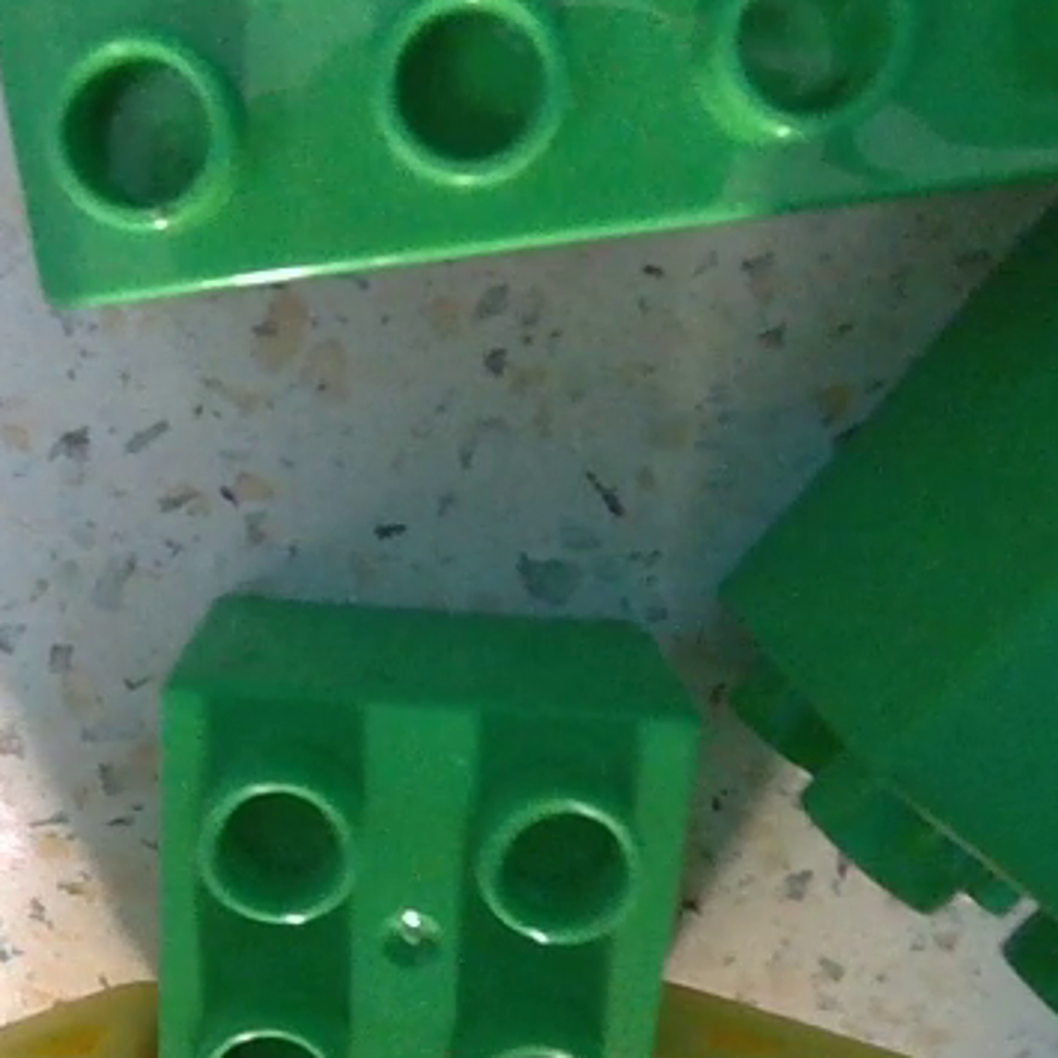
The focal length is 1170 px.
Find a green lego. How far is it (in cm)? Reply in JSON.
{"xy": [421, 856], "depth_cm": 7.0}
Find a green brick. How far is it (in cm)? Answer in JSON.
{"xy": [269, 75], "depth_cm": 5.7}
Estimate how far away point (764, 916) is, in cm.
9.2
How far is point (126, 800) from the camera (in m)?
0.091
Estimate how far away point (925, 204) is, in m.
0.077
